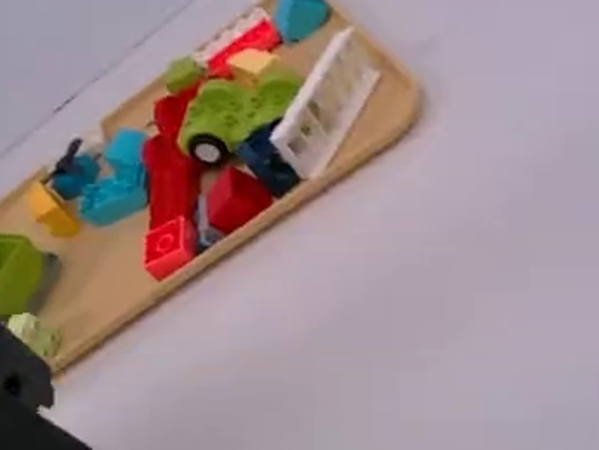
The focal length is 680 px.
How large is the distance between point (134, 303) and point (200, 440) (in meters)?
0.122

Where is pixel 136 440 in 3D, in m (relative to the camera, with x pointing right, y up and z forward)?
(-0.095, -0.125, 0.380)

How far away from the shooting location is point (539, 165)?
369 millimetres

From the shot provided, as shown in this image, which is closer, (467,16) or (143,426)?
(143,426)

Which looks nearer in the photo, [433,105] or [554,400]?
[554,400]

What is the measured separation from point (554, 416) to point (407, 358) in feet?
0.247

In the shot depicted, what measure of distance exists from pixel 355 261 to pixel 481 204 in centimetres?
7.4

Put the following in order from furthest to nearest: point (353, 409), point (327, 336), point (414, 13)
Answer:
point (414, 13) > point (327, 336) > point (353, 409)

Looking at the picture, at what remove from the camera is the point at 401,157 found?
425 millimetres

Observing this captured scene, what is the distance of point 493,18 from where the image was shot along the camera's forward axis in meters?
0.470

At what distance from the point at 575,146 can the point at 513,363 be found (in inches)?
5.07

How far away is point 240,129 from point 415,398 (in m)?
0.244

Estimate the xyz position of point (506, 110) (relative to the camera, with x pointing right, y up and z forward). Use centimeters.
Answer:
(11.8, 6.4, 40.8)

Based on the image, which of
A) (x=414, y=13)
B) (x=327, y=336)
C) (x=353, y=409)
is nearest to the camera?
(x=353, y=409)

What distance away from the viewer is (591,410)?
271mm

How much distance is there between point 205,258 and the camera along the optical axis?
437mm

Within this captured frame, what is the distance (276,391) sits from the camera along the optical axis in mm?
354

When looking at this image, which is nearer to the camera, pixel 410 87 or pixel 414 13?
pixel 410 87

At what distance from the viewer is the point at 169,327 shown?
0.430 m

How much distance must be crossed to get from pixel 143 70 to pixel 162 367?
1.287ft

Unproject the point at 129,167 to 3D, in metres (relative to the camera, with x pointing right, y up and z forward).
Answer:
(-0.135, 0.044, 0.540)

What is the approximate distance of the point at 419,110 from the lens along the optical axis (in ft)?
1.462

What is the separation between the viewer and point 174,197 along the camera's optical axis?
1.567ft
